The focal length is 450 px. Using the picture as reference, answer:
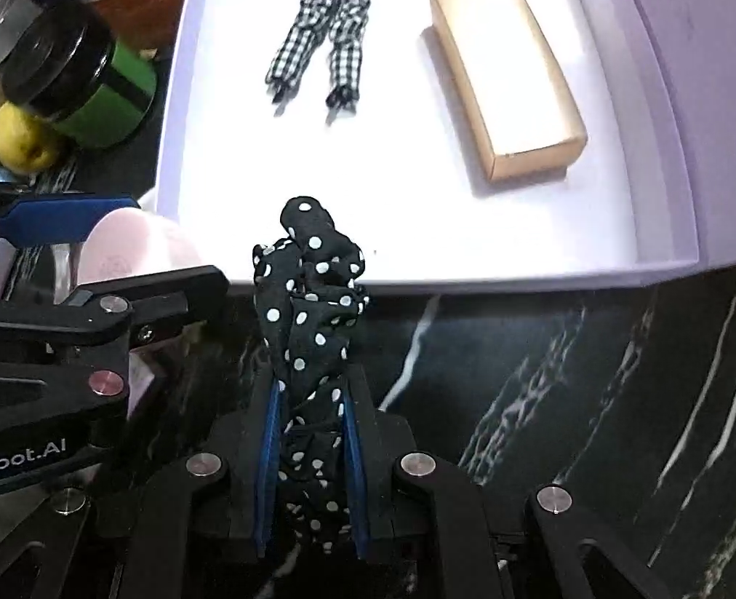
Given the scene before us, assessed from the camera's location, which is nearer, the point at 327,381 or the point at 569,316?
the point at 327,381

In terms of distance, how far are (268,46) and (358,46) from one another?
2.46 inches

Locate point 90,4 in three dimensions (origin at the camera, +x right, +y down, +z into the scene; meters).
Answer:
(-0.147, -0.159, 0.169)

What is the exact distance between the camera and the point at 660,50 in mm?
137

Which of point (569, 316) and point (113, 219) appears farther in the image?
point (569, 316)

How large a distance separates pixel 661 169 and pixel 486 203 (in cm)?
8.5

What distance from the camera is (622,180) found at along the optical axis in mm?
193

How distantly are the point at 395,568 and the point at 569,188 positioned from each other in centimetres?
20.4

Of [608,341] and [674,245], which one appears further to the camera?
[608,341]

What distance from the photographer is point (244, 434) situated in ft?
0.282

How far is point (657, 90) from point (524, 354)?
13.2 cm

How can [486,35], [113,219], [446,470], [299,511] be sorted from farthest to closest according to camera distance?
[486,35] → [113,219] → [299,511] → [446,470]

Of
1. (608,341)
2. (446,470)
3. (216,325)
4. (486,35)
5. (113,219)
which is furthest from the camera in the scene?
(216,325)

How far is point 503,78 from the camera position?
0.167 metres

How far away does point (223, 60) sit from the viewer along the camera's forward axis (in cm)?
22.1

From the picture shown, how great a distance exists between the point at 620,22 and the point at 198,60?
21.4cm

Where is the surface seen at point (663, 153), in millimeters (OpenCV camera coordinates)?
(127, -57, 152)

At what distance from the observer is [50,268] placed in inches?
9.53

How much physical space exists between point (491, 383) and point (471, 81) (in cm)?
13.3

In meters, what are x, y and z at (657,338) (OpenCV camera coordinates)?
(0.144, 0.023, 0.189)

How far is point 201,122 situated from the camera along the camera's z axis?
200 mm

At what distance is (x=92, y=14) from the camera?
168 mm

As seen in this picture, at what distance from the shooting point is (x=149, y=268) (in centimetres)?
12.8
